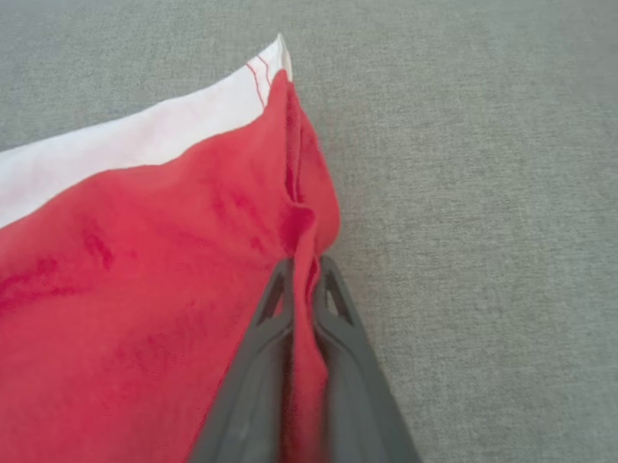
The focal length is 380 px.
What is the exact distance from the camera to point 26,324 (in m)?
0.128

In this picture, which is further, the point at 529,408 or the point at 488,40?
the point at 488,40

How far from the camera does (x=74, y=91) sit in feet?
0.614

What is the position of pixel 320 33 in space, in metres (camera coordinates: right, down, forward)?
(0.006, -0.099, 0.191)

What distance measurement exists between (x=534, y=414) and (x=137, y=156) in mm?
184

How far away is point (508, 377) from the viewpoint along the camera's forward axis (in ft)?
0.406

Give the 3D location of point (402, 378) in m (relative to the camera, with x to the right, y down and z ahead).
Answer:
(0.033, 0.052, 0.125)

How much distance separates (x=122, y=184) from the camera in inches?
5.77

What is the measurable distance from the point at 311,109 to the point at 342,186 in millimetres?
42

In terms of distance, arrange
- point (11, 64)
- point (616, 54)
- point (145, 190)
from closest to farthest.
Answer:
point (145, 190) → point (616, 54) → point (11, 64)

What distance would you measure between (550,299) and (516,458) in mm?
57

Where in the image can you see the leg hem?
(296,146)

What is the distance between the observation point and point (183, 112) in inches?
6.69

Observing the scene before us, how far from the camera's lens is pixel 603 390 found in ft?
0.395

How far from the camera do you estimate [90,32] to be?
0.206 meters

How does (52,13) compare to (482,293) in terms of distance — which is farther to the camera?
(52,13)

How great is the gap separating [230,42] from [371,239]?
0.127 meters

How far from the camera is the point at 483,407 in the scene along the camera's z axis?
0.121 meters
